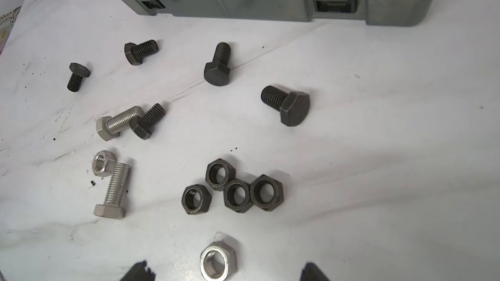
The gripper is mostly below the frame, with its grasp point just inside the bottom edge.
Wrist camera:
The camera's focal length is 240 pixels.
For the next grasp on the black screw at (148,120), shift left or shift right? Left.
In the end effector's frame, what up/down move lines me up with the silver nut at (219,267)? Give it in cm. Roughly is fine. Down by 7 cm.
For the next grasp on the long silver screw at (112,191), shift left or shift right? Left.
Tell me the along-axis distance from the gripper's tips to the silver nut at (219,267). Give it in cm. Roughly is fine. Approx. 5 cm.
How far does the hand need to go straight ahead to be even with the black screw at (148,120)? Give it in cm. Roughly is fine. Approx. 15 cm.
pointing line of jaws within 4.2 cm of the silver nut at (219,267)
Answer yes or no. No.
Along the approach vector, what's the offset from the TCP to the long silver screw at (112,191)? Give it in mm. Approx. 121 mm.
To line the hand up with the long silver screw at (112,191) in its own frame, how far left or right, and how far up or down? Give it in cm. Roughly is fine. Left by 10 cm and down by 6 cm.
